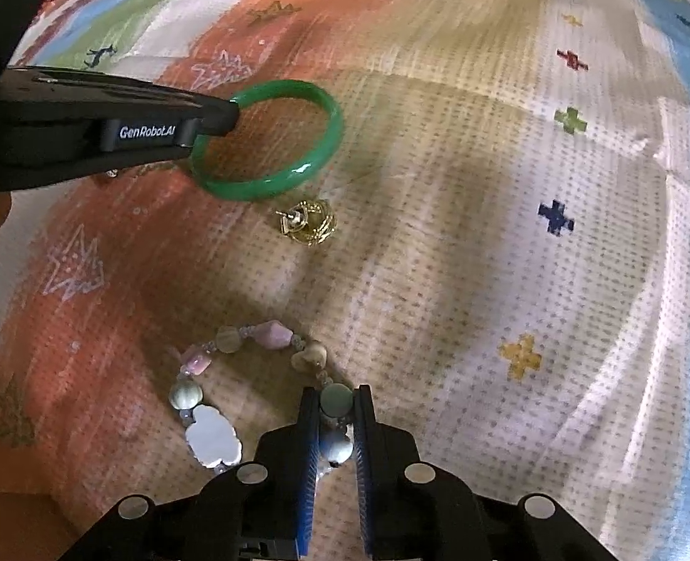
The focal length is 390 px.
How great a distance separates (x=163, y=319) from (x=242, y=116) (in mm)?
106

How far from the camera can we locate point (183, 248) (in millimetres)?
150

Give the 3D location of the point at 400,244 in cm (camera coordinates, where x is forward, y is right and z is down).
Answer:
(13.8, 2.0, -1.3)

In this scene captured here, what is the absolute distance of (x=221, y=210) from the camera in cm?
15.5

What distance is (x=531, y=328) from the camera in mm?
122

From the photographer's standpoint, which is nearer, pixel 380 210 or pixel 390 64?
pixel 380 210

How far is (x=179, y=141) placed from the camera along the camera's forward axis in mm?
109

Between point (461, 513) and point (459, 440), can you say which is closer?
point (461, 513)

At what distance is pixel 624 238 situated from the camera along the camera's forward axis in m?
0.13

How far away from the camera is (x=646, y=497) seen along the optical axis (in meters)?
0.09

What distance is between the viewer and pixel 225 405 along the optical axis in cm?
12.4

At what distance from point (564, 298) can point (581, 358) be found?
23 millimetres

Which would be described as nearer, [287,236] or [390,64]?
[287,236]

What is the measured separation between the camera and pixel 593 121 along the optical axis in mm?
148

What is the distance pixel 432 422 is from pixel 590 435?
0.193ft

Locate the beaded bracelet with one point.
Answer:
(212, 437)

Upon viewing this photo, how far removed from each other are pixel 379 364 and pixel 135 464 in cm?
10.0

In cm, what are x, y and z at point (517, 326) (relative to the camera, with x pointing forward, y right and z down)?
(12.3, 5.9, 1.5)
